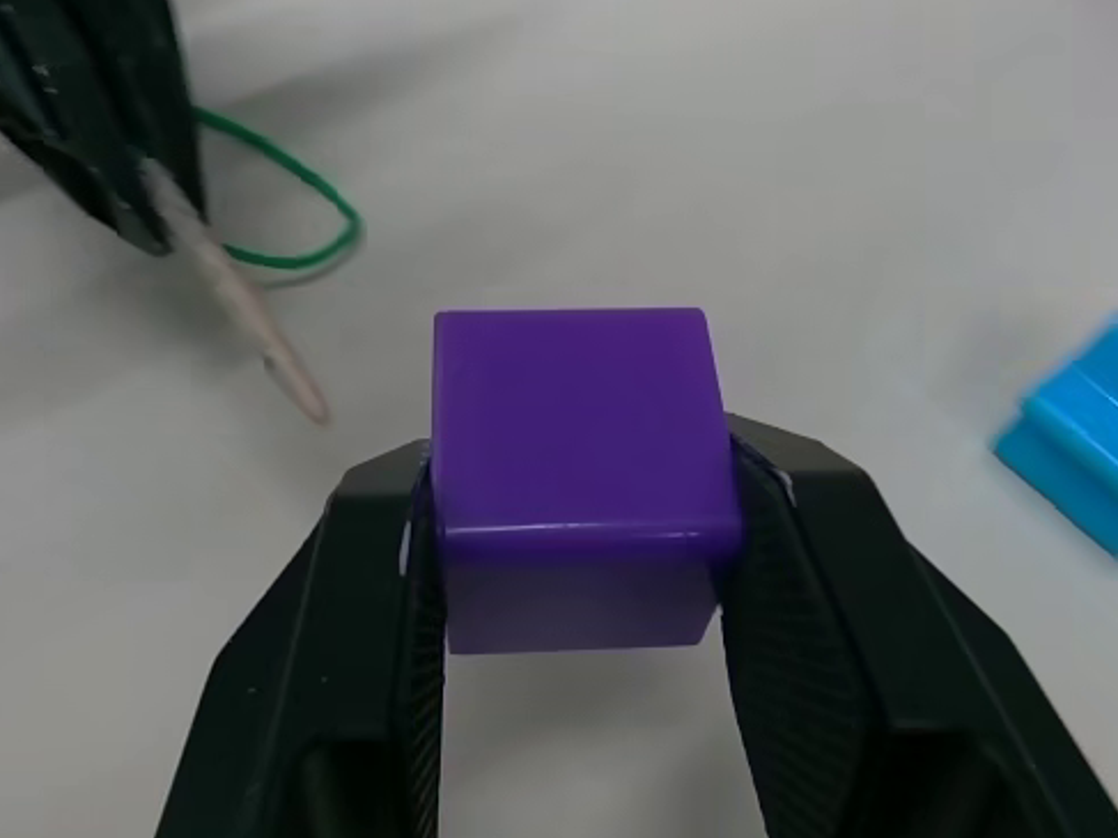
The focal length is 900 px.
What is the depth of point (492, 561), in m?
0.08
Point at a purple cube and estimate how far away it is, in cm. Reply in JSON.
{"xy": [581, 448], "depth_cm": 8.4}
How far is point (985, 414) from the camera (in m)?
0.18
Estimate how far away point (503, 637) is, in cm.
9.5
